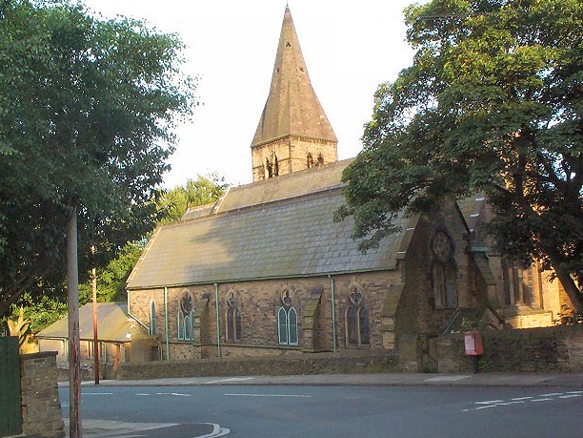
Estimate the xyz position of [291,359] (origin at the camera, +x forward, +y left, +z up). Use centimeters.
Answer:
(2990, 2, -605)

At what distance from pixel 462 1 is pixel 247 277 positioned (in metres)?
21.5

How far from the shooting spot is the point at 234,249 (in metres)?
43.0

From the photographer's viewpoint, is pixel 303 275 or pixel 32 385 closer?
pixel 32 385

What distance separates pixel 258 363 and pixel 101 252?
16181mm

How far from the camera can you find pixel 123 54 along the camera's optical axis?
12905 millimetres

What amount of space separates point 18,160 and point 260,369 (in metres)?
21.6

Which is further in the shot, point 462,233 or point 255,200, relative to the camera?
point 255,200

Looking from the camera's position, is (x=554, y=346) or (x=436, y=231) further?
(x=436, y=231)

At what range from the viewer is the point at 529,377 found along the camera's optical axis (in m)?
20.0

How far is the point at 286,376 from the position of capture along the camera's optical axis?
29.3 m

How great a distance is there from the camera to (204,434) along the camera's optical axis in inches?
538

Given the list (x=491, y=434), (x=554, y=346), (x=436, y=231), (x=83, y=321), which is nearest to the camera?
(x=491, y=434)

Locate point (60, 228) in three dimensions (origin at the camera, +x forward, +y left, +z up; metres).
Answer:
(13.95, 4.65, -0.19)

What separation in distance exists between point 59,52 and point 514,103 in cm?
1304

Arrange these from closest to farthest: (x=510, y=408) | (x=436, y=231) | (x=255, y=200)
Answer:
(x=510, y=408), (x=436, y=231), (x=255, y=200)

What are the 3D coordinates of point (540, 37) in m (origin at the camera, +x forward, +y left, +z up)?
(21.22, -7.66, 5.56)

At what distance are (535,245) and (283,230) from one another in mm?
20218

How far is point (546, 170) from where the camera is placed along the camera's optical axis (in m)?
22.6

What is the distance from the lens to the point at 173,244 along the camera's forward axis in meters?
50.7

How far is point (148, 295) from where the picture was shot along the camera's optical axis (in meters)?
48.3

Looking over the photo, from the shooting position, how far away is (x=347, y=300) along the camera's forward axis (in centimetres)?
3318

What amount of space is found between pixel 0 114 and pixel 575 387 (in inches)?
575
